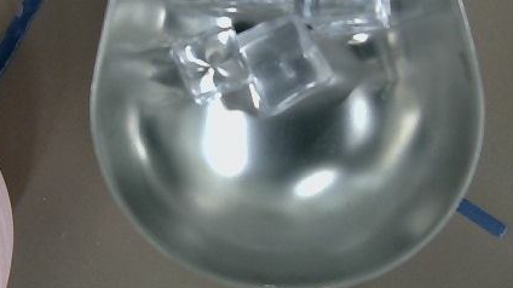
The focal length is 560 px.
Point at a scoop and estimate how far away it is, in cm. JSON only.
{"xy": [292, 194], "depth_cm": 13.2}
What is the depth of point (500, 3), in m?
0.321
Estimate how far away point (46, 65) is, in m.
0.327
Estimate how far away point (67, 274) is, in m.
0.369
